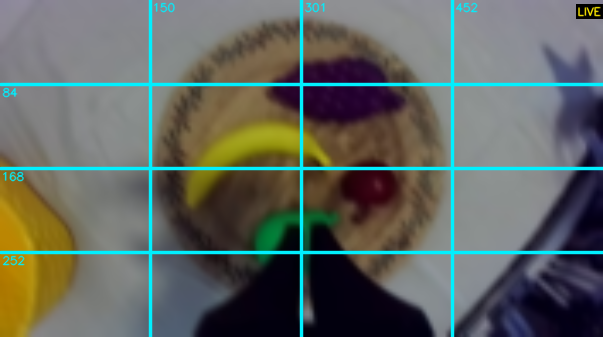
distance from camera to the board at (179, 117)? ~38.2 centimeters
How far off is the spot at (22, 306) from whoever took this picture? ~32.6 centimeters
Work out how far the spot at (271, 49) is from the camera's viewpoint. ~39.4 centimeters
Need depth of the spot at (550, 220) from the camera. ~40.9 centimeters
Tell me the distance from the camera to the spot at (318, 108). ~36.9 centimeters
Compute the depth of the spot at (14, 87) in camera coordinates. ~37.9 centimeters
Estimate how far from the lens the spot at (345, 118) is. ~37.8 centimeters
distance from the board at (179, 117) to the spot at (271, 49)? ~13.4 centimeters
